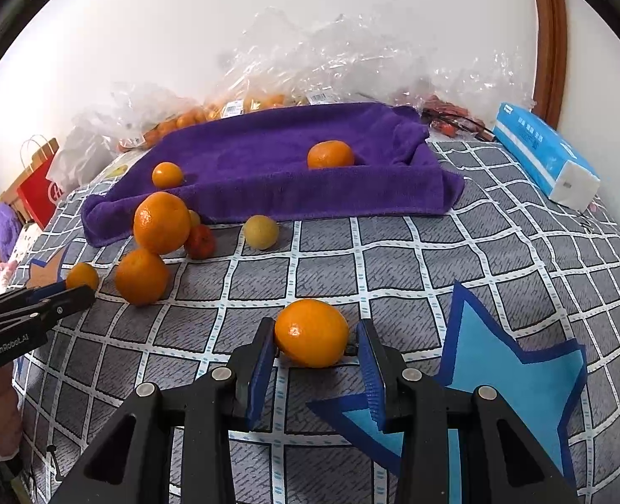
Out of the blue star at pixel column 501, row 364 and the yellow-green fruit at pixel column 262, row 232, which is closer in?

blue star

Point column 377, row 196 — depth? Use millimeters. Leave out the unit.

182

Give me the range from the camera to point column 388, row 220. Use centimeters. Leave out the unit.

18.5

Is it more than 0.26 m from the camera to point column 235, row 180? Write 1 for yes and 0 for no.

0

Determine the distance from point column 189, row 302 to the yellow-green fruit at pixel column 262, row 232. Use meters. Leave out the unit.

0.067

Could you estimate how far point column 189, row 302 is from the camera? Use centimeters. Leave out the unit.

15.2

